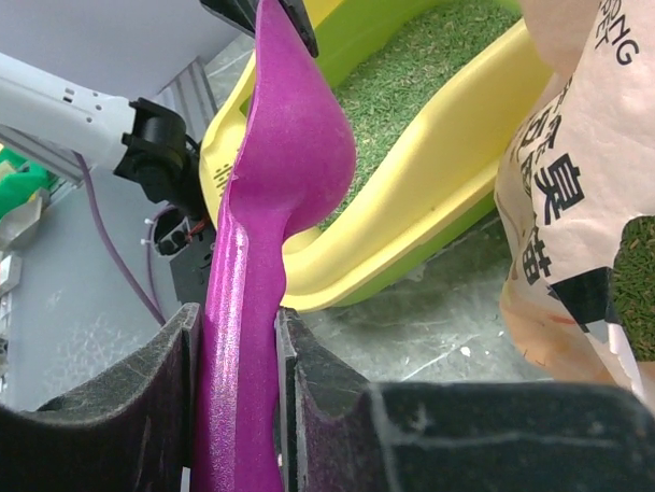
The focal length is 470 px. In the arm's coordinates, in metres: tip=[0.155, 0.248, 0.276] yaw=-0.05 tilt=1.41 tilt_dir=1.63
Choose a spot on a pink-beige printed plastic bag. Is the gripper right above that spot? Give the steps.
Pink-beige printed plastic bag: pixel (606, 160)
Spot straight below the gripper: (459, 426)
Offset right in the picture ≈ 0.111 m
Offset up in the picture ≈ 0.046 m
Picture right, in the arm's axes = (cos(yaw), sin(yaw)) = (cos(-0.05), sin(-0.05)) = (0.999, -0.050)
Picture up, in the arm's axes = (-sin(yaw), cos(yaw)) = (0.050, 0.999)
Move = offset right × picture right + offset up × picture up = 0.111 × (0.999, -0.050) + 0.046 × (0.050, 0.999) = (0.113, 0.040) m
Goal = tip + move = (0.155, 0.248) + (0.113, 0.040) = (0.268, 0.288) m
Length of the move = √(0.113² + 0.040²) = 0.120 m
Lined up (within 0.02 m)? 0.120 ≥ 0.02, so no
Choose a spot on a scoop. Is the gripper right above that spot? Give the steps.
Scoop: pixel (288, 183)
Spot straight below the gripper: (459, 426)
Offset right in the picture ≈ 0.022 m (measured in the arm's xy plane; from this camera angle, the point appears left of the landing spot)
Offset up in the picture ≈ 0.038 m
Picture right, in the arm's axes = (cos(yaw), sin(yaw)) = (cos(-0.05), sin(-0.05)) = (0.999, -0.050)
Picture up, in the arm's axes = (-sin(yaw), cos(yaw)) = (0.050, 0.999)
Move = offset right × picture right + offset up × picture up = 0.022 × (0.999, -0.050) + 0.038 × (0.050, 0.999) = (0.024, 0.037) m
Goal = tip + move = (0.155, 0.248) + (0.024, 0.037) = (0.179, 0.285) m
Length of the move = √(0.024² + 0.037²) = 0.044 m
Lined up (within 0.02 m)? 0.044 ≥ 0.02, so no
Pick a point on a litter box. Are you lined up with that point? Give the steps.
Litter box: pixel (425, 196)
Spot straight below the gripper: (459, 426)
Offset right in the picture ≈ 0.029 m (measured in the arm's xy plane; from this camera angle, the point appears left of the landing spot)
Offset up in the picture ≈ 0.135 m
Picture right, in the arm's axes = (cos(yaw), sin(yaw)) = (cos(-0.05), sin(-0.05)) = (0.999, -0.050)
Picture up, in the arm's axes = (-sin(yaw), cos(yaw)) = (0.050, 0.999)
Move = offset right × picture right + offset up × picture up = 0.029 × (0.999, -0.050) + 0.135 × (0.050, 0.999) = (0.036, 0.133) m
Goal = tip + move = (0.155, 0.248) + (0.036, 0.133) = (0.191, 0.381) m
Length of the move = √(0.036² + 0.133²) = 0.138 m
Lined up (within 0.02 m)? 0.138 ≥ 0.02, so no
